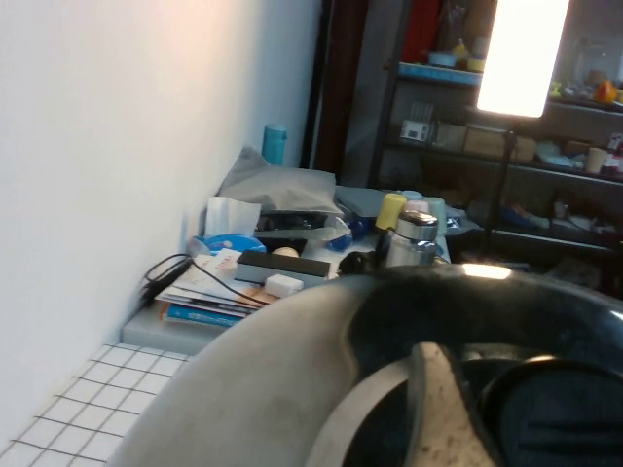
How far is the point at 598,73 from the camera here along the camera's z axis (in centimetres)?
281.9

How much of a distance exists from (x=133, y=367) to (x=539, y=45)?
1.513 m

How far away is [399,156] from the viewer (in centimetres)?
323.9

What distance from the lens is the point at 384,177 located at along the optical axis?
3.278 metres

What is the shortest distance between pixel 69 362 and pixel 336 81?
7.850ft

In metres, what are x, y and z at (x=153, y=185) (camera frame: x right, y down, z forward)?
(-0.306, -0.112, 1.167)

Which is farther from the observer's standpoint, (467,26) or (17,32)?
(467,26)

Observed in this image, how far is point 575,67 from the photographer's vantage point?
2.868 m

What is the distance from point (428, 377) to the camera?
3.75 inches

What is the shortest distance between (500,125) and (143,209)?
229.9 cm

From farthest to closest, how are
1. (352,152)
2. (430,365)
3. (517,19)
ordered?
(352,152), (517,19), (430,365)

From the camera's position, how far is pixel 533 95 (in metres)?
1.874

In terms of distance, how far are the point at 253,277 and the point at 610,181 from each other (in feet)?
7.466

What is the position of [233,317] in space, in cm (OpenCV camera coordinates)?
(-14.9, 15.2, 117.0)

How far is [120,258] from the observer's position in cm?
108.4

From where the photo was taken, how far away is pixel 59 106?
79.9cm

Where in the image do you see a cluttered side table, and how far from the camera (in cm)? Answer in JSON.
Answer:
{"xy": [263, 271], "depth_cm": 133.0}

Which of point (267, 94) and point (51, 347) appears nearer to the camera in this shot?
point (51, 347)
